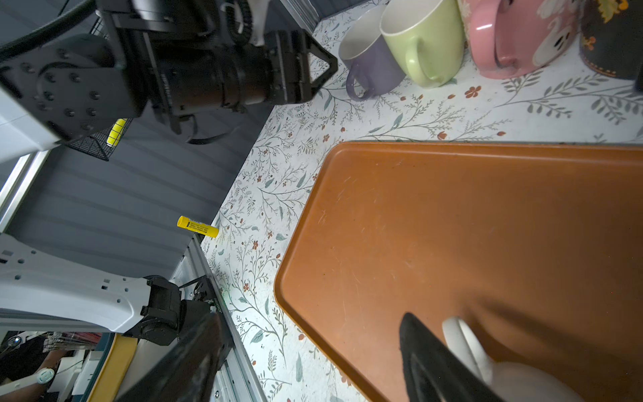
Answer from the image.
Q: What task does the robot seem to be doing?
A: Possibly handling a white object on the tray
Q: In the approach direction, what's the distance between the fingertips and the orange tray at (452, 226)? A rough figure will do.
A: Approx. 13 centimetres.
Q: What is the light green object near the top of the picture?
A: A mug
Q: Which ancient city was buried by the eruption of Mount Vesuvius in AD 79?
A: The Roman city of Pompeii was buried by the eruption.
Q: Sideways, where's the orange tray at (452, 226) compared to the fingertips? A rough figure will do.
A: Right 15 centimetres.
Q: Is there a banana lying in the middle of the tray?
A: No, there isn't.
